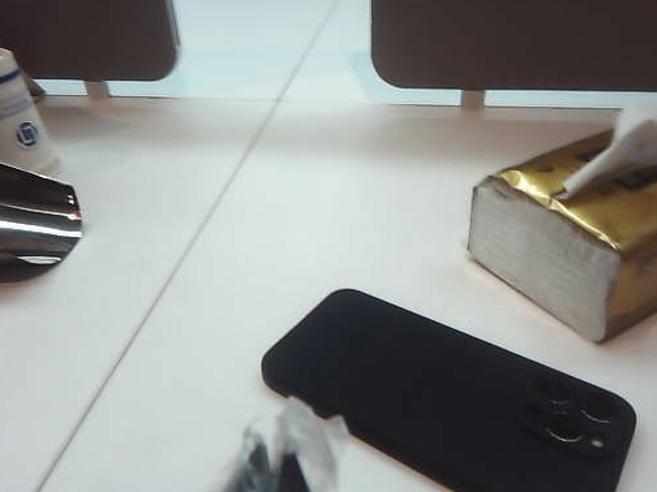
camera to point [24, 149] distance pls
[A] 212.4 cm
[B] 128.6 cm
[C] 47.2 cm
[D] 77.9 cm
C
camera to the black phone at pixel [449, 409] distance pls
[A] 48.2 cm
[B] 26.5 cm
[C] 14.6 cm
B
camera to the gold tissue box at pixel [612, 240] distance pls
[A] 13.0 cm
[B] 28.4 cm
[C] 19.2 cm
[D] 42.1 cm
B
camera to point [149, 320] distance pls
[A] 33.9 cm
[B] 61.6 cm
A
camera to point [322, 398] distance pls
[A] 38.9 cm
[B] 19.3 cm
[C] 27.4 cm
C
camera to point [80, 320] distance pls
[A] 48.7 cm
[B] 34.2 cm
B
